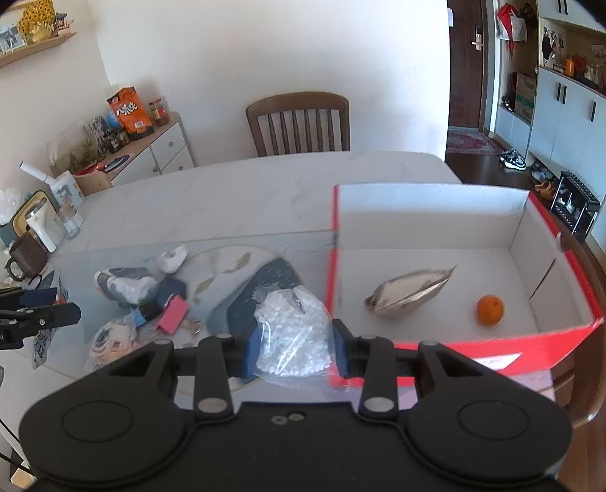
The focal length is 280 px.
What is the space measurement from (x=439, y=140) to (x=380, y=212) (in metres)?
1.135

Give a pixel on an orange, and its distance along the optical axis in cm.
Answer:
(489, 309), 26.6 cm

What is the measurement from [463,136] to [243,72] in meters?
2.341

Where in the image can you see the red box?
(464, 351)

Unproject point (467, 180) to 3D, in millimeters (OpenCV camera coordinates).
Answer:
(1298, -598, 1820)

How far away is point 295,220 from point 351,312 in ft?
0.672

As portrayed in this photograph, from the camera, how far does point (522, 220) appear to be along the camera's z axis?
30.5 cm

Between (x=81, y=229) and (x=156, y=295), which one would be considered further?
(x=81, y=229)

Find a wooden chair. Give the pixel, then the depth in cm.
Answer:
(299,123), 116.4 cm

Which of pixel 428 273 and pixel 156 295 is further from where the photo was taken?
pixel 156 295

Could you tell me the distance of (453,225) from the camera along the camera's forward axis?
34.5 cm

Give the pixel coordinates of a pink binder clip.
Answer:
(172, 314)

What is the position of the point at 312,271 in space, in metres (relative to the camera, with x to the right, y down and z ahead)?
(0.020, 0.018, 0.389)

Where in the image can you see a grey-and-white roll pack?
[127,284]

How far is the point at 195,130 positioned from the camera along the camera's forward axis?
4.079ft

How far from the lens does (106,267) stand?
47.5 cm

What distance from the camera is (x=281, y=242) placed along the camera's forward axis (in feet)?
1.447

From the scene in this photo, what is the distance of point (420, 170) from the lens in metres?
0.540

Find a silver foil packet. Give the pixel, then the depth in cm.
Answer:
(409, 290), 27.3 cm

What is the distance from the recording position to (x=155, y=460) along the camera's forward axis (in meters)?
0.034

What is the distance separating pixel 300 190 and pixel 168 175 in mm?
422

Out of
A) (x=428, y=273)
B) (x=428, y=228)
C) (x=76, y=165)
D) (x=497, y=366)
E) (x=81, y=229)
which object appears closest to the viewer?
(x=497, y=366)

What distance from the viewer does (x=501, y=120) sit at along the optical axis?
2031mm
